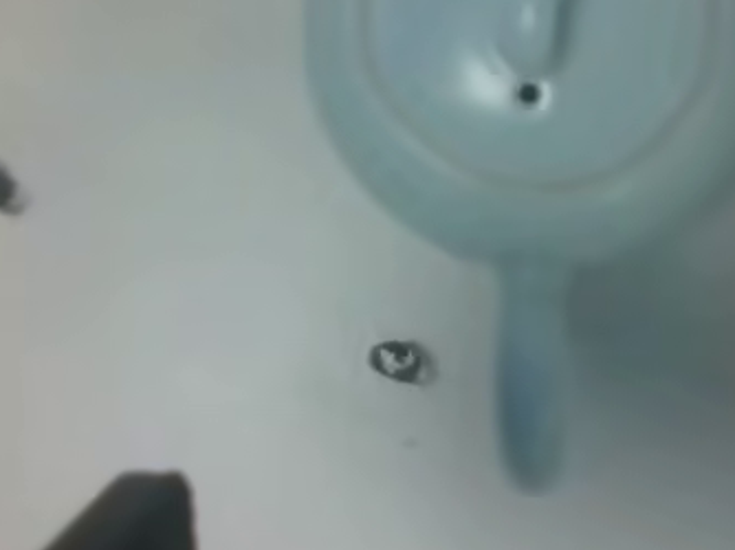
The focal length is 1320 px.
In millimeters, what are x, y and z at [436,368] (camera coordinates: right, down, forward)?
(13, 18, 252)

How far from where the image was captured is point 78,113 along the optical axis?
0.853ft

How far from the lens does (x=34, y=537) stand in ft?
0.86

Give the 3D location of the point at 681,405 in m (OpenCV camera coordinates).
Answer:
(0.058, 0.024, 0.245)

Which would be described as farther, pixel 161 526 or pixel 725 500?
pixel 725 500

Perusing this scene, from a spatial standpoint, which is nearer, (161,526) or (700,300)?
(161,526)

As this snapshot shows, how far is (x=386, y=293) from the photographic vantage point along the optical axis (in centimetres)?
25.3

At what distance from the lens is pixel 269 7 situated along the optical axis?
0.833 ft

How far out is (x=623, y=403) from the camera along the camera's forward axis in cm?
24.7

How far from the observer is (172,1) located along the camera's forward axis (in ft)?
0.84

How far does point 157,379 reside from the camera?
10.19 inches

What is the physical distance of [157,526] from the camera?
0.352 feet

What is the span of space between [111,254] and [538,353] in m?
0.08

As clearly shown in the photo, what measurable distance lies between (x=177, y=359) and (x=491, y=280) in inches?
2.45

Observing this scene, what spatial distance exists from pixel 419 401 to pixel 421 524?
23 millimetres

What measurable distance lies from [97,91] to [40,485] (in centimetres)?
7.6

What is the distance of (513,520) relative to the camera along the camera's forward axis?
0.822 feet

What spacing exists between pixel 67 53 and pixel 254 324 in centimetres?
6.4

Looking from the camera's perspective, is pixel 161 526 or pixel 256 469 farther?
pixel 256 469

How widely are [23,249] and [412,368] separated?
0.259ft

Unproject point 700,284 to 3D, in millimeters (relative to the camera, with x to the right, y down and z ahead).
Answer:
(62, 2, 244)
